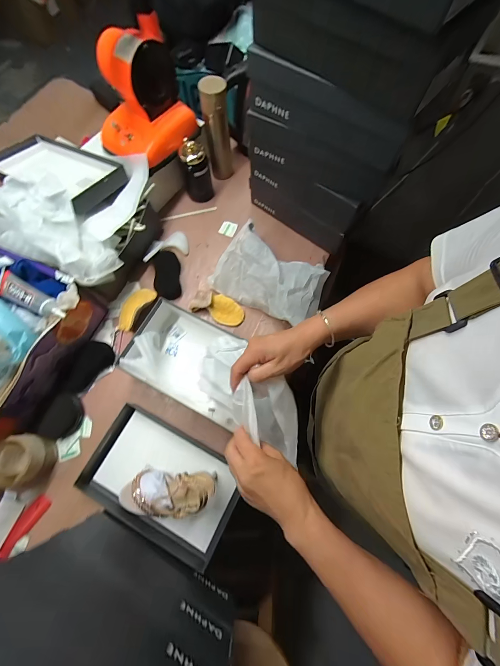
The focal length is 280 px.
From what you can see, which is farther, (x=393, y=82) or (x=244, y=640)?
(x=244, y=640)

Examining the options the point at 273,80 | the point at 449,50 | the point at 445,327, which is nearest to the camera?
the point at 445,327

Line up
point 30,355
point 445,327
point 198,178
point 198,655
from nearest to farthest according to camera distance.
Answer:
point 445,327 < point 198,655 < point 30,355 < point 198,178

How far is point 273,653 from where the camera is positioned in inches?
22.53

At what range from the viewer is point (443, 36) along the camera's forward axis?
294 millimetres

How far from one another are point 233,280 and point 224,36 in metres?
0.66

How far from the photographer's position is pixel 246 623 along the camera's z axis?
23.19 inches

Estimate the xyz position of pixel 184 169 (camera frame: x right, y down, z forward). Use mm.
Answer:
(-166, -419, 693)

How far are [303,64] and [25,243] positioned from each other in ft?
2.08

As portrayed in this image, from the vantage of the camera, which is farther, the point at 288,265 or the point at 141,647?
the point at 288,265

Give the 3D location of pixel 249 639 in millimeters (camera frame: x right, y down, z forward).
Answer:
(-1, 616, 574)

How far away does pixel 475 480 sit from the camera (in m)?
0.19

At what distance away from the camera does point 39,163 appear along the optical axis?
2.248ft

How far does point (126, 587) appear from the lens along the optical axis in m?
0.40

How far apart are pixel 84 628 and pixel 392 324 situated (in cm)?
46.7

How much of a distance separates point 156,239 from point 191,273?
0.495 feet

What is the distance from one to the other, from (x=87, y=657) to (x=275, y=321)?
1.899 feet

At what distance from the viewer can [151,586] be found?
0.43m

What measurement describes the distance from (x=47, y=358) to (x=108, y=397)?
148 mm

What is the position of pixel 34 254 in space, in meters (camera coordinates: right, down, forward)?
(-0.471, -0.174, 0.604)

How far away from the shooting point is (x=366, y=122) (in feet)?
1.36

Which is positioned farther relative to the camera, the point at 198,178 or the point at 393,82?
the point at 198,178

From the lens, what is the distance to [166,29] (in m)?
0.77
